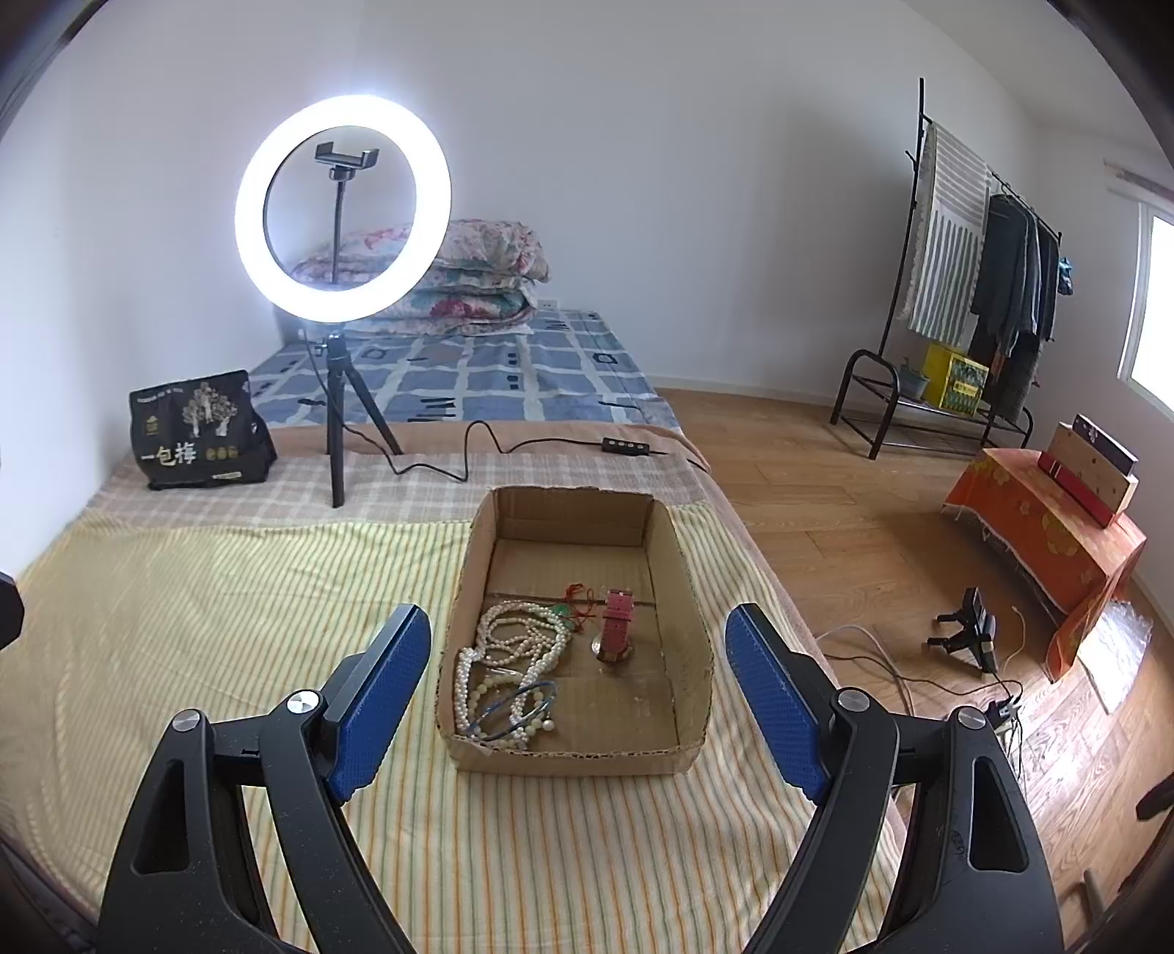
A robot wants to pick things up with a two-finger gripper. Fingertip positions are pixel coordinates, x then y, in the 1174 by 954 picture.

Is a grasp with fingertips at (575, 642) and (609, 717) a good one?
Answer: No

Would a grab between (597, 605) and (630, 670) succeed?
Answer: Yes

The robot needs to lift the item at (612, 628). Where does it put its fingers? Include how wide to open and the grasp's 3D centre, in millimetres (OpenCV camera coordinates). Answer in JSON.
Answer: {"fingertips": [[586, 632], [638, 642]], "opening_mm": 40, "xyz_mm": [26, 115, 334]}

